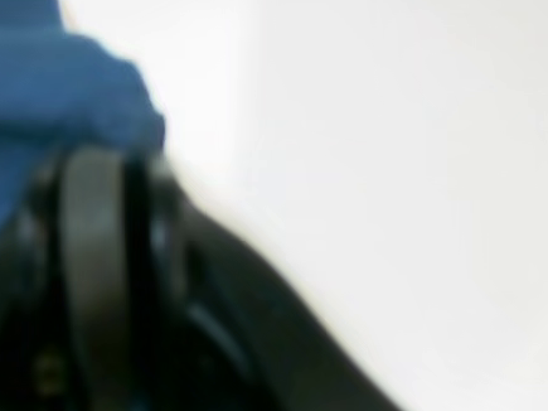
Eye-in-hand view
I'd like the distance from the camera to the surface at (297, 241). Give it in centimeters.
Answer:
20.8
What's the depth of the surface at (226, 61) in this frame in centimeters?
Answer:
21.3
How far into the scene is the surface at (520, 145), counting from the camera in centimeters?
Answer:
23.4
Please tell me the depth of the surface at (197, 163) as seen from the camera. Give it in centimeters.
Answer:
20.4
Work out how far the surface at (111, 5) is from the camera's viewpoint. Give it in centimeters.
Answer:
20.6
